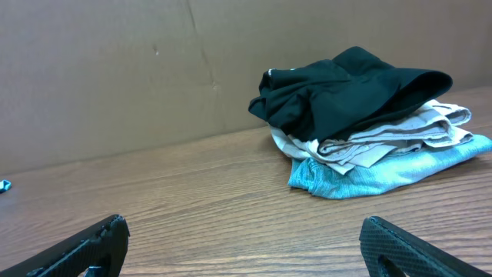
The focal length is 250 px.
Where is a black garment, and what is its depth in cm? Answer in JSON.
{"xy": [325, 99], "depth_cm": 33.2}
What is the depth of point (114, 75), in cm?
58.5
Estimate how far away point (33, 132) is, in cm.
67.6
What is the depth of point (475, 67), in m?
0.544
